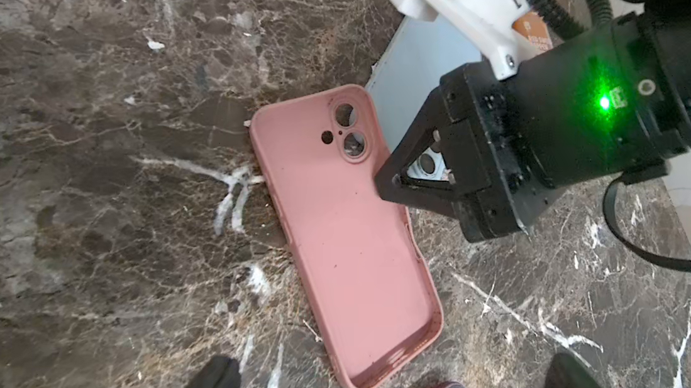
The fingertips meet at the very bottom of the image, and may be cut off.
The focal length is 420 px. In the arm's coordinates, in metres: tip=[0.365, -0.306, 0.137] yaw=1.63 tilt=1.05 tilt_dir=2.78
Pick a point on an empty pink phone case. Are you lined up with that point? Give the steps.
Empty pink phone case: at (353, 241)
Where the gripper would land if lowered straight down: (215, 373)
Gap right in the image ≈ 0.065 m
Gap up in the image ≈ 0.061 m
Image right, in the arm's axes = (cos(yaw), sin(yaw)) = (cos(1.63), sin(1.63)) = (-0.059, 0.998)
Image up, in the arm's axes = (-sin(yaw), cos(yaw)) = (-0.998, -0.059)
Move = gap right * image right + gap up * image up = 0.065 * (-0.059, 0.998) + 0.061 * (-0.998, -0.059) = (-0.065, 0.061) m
Goal = tip + move = (0.365, -0.306) + (-0.065, 0.061) = (0.300, -0.245) m
Distance to move = sqrt((-0.065)^2 + 0.061^2) = 0.089 m
Lined up (within 0.02 m)? 0.089 >= 0.02, so no
